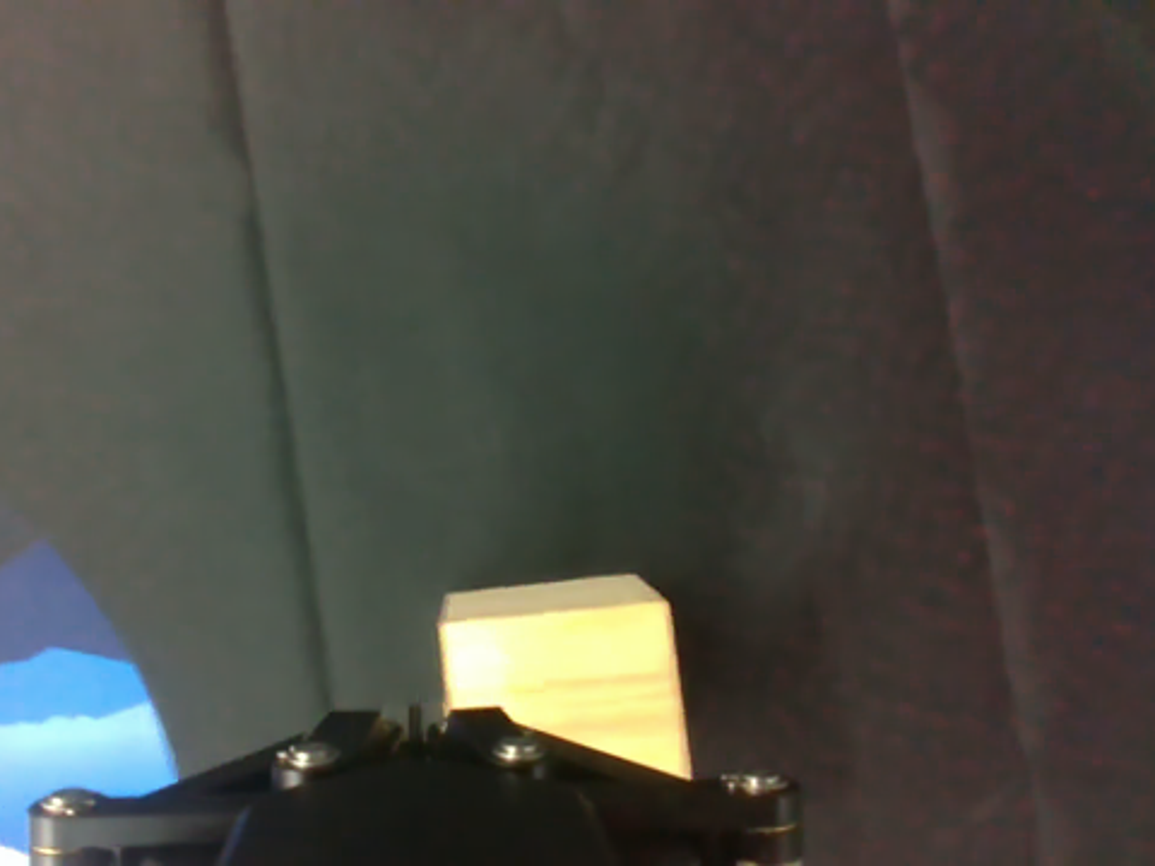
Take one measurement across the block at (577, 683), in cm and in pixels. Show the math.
Real span ≈ 6.1 cm
Edge pixels: (445, 698), (677, 672)
Apparent span = √((677 − 445)² + (698 − 672)²) = 233 px
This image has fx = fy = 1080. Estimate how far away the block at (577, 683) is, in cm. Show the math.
Depth = focal length × real span / apparent span = 1080 × 6.1 / 233 = 28.3 cm
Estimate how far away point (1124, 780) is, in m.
0.337
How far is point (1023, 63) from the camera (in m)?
0.343
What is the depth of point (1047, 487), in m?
0.340
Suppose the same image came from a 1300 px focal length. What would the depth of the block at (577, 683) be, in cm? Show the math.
Depth = focal length × real span / apparent span = 1300 × 6.1 / 233 = 34.0 cm
